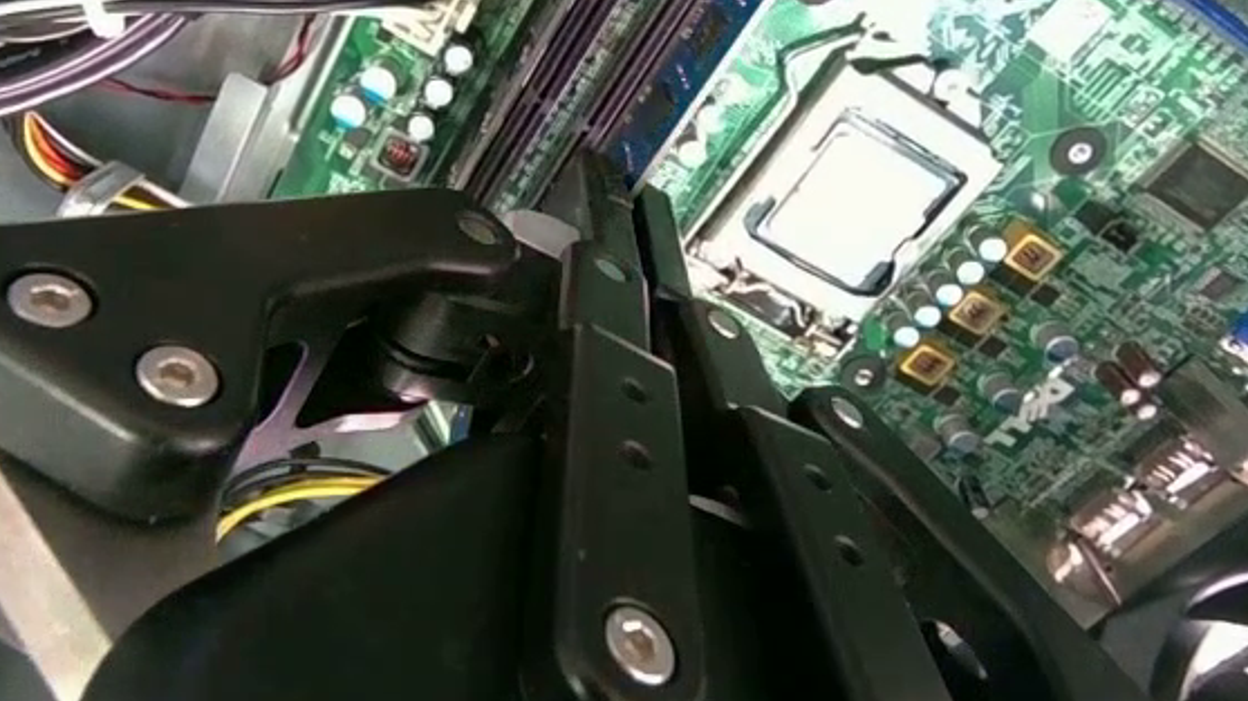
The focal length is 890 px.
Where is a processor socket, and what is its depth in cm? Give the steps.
Position in the image: (870, 169)
Edge pixels: (778, 290), (927, 97)
Span in the image = √((927 − 778)² + (290 − 97)²) = 244 px
Physical span ≈ 5.6 cm
Depth = focal length × physical span / span in the image = 890 × 5.6 / 244 = 20.4 cm
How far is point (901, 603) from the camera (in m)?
0.08
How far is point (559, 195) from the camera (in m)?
0.17
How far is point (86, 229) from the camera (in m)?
0.08
